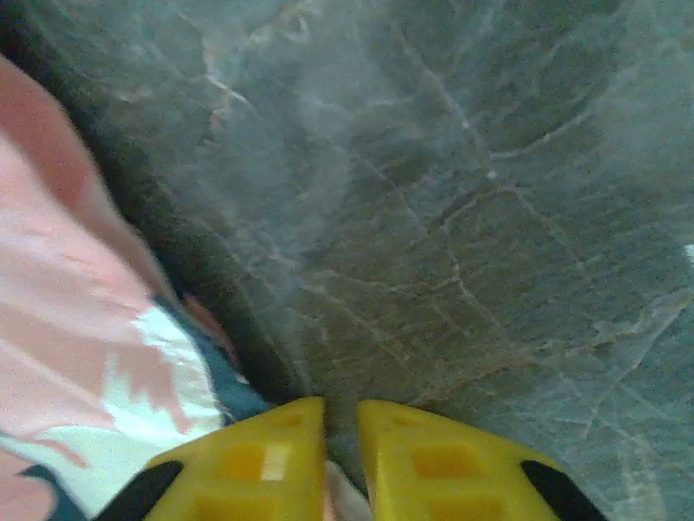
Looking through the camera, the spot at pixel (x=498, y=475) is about 0.06 m away.
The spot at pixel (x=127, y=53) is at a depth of 0.07 m.
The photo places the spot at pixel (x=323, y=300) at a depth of 0.08 m.
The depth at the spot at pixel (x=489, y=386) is 0.08 m.
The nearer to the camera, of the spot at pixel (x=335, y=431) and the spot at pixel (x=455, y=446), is the spot at pixel (x=455, y=446).
